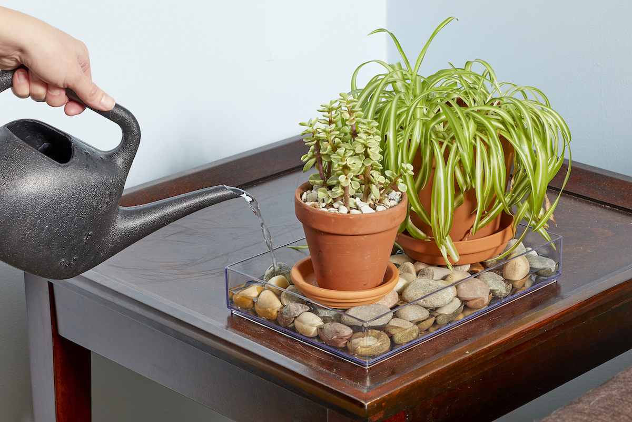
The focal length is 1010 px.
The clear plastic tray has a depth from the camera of one hundred two centimetres.
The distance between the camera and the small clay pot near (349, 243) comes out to one hundred six centimetres.
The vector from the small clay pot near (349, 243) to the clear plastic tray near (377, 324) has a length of nine centimetres.
